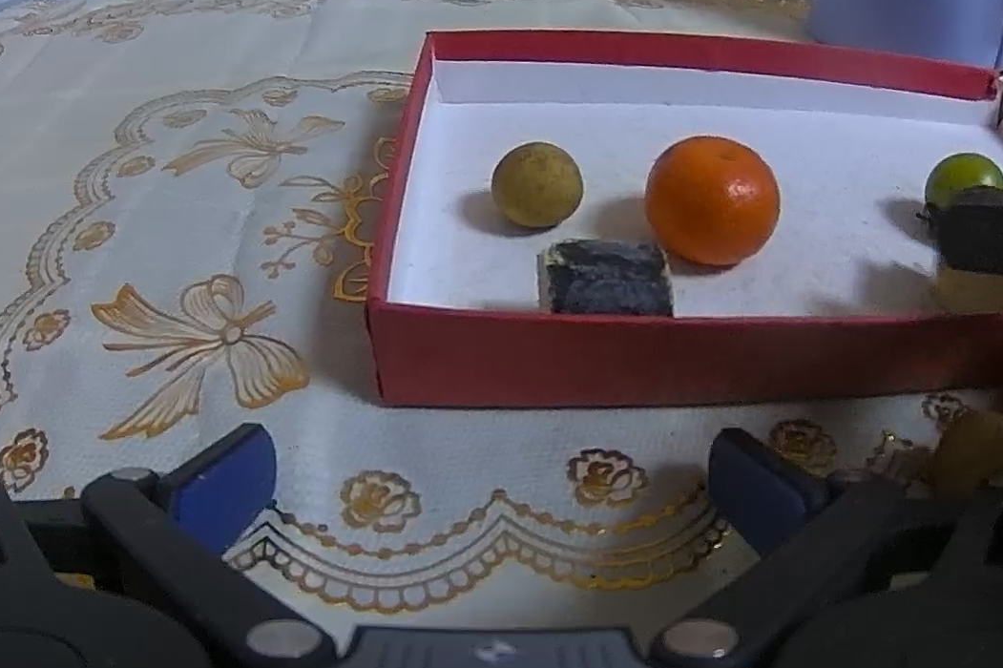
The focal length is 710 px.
Which half of the photo could be discarded by mistake without losing the part of the tray at (877, 126), left or right? Answer: Left.
In a per-half count of items, which half's total, left or right, does the tray at (877, 126) add to? Answer: Right.
